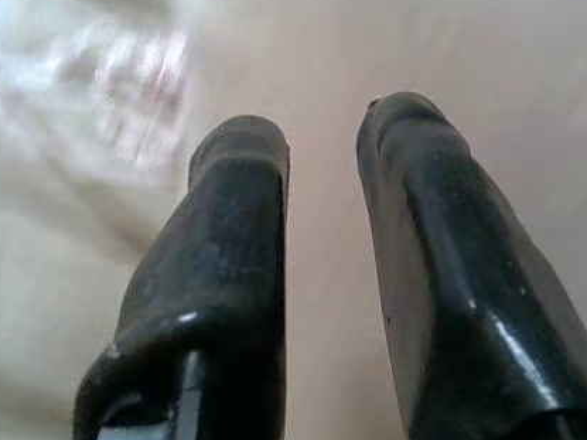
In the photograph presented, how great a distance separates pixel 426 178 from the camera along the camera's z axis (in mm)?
68

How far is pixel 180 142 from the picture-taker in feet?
0.829

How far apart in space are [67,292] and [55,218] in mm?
34

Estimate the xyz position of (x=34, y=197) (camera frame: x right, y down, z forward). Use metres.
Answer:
(-0.120, -0.010, 0.263)

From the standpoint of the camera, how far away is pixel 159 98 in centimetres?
25.8

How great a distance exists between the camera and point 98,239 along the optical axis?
0.852 feet

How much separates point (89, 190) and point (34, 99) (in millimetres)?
52

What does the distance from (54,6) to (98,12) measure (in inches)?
0.89

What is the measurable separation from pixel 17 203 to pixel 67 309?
5.5 centimetres

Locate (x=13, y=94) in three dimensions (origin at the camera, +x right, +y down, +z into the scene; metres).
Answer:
(-0.133, -0.060, 0.268)

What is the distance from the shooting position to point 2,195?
0.264 m

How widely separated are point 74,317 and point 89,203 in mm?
52

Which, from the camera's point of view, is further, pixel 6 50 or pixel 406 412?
pixel 6 50

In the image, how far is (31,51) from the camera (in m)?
0.271

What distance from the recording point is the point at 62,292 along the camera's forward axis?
10.15 inches

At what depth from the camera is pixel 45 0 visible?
0.277 m

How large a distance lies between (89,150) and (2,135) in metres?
0.045

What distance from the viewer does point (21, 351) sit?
0.842 ft

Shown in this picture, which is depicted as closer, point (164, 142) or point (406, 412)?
point (406, 412)

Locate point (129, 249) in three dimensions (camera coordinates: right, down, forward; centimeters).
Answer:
(-7.5, 1.4, 25.8)
